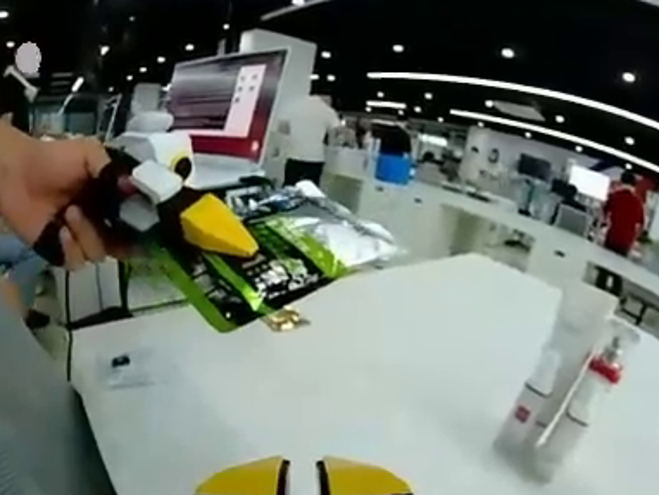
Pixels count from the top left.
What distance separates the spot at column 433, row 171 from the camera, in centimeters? 534.6 cm.
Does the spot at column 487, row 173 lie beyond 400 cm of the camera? Yes.
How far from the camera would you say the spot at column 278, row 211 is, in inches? 10.3 in.
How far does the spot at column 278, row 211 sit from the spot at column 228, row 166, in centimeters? 42.5 cm.
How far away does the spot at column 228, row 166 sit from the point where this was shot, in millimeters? 641 mm.
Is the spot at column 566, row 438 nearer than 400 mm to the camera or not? Yes.
